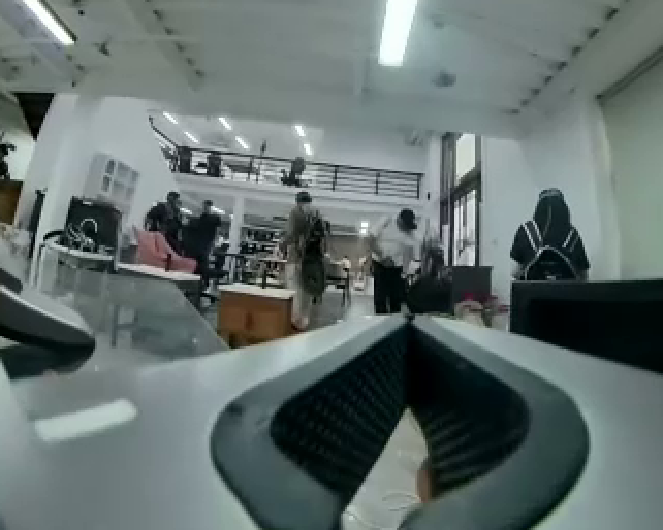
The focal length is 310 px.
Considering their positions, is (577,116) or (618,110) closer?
(618,110)

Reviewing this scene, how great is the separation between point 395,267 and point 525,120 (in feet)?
7.282

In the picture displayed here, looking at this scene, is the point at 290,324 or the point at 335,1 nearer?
the point at 335,1

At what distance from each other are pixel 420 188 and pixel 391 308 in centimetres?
255.6

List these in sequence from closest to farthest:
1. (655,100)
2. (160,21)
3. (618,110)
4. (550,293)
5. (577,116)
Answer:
(550,293) < (655,100) < (618,110) < (577,116) < (160,21)

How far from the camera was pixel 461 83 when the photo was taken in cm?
239.3

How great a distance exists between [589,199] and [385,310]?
2.502 meters

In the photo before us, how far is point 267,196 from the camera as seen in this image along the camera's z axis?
5726 millimetres

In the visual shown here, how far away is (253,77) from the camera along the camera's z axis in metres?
2.866

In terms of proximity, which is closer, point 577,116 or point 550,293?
point 550,293

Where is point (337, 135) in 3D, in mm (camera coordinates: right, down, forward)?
(41, -2264, 5190)

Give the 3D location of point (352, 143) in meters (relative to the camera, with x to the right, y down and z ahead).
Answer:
(0.305, -2.110, 5.169)

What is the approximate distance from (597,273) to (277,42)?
3.226 m

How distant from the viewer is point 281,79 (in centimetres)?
283.2

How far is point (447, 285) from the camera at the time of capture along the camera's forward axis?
127.02 inches

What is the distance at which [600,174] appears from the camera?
172.1 cm

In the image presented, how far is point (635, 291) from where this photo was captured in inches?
13.77

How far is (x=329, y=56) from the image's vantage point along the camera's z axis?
2.331 metres

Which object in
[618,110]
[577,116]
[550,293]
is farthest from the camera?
[577,116]

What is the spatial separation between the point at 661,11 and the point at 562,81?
3.714ft

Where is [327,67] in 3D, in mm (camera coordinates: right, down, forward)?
(-119, -1785, 2487)

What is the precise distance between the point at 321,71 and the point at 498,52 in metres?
1.674

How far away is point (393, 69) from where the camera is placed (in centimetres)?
237.4
